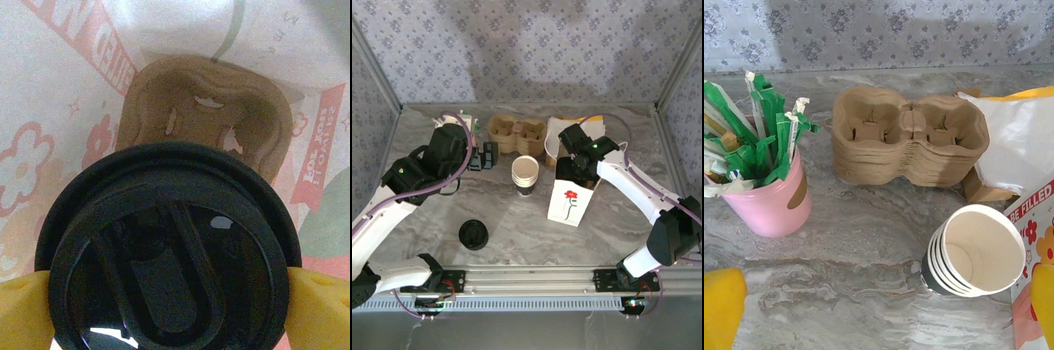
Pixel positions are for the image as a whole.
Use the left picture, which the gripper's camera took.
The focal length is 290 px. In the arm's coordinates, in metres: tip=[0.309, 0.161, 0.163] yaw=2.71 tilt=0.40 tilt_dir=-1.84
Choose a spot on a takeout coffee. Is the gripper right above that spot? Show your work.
Takeout coffee: pixel (170, 256)
Spot straight below the gripper: (169, 283)
Offset right in the picture ≈ 0.001 m
Offset up in the picture ≈ 0.012 m
Picture right, in the arm's axes = (cos(yaw), sin(yaw)) = (cos(2.71), sin(2.71)) = (-0.908, 0.418)
Picture up, in the arm's axes = (-sin(yaw), cos(yaw)) = (-0.418, -0.908)
Move = offset right * picture right + offset up * picture up = 0.001 * (-0.908, 0.418) + 0.012 * (-0.418, -0.908) = (-0.006, -0.010) m
Target = tip + move = (0.309, 0.161) + (-0.006, -0.010) = (0.303, 0.151) m
Distance to move = sqrt((-0.006)^2 + (-0.010)^2) = 0.012 m
Lined up (within 0.02 m)? 0.012 < 0.02, so yes
